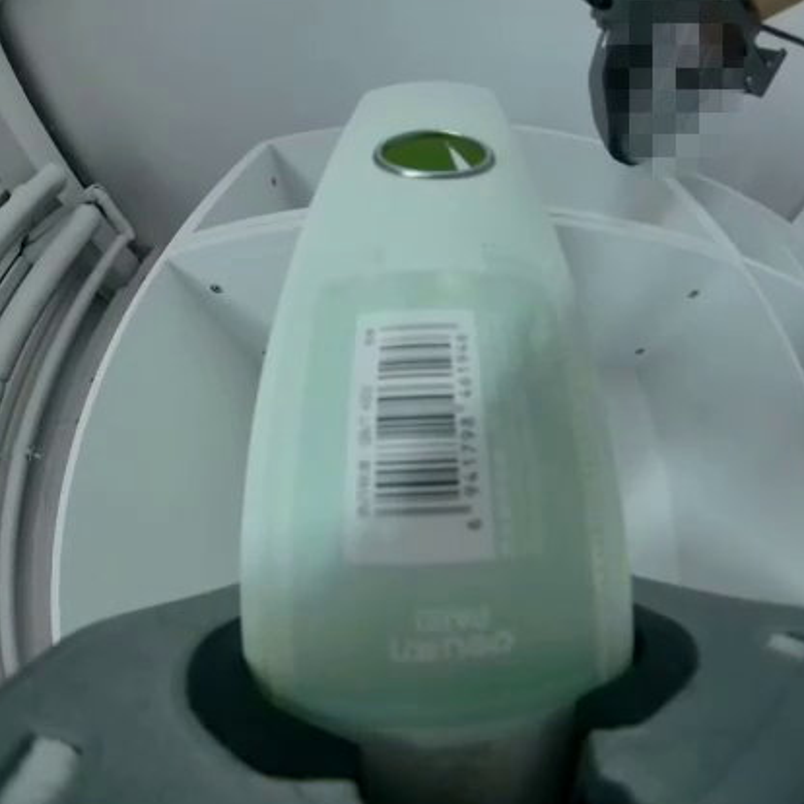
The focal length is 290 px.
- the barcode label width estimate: 3.5 centimetres
